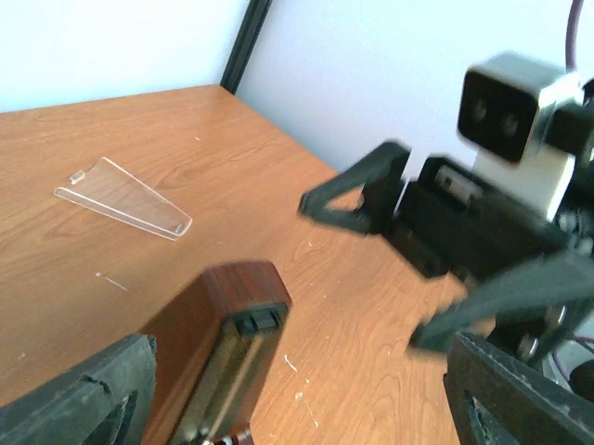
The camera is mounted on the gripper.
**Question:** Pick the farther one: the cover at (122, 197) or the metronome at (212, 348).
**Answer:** The cover

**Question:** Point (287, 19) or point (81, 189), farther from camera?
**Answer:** Point (287, 19)

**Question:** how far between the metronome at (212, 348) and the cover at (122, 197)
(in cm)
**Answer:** 33.2cm

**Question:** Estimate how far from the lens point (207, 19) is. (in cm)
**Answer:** 63.6cm

